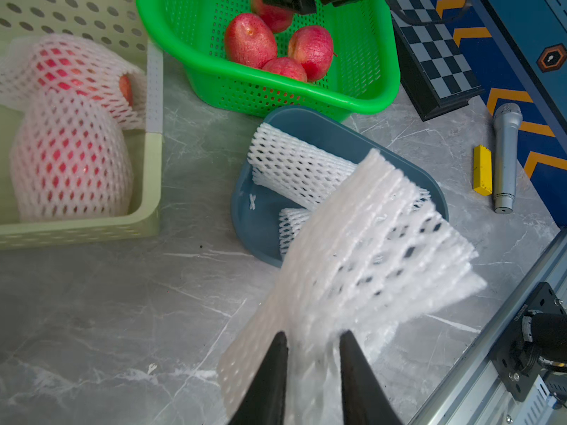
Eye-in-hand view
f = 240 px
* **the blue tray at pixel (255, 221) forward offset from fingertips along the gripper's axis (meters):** 0.168
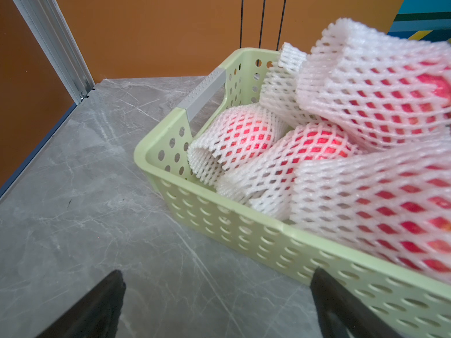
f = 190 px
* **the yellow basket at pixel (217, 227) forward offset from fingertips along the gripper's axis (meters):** 0.044
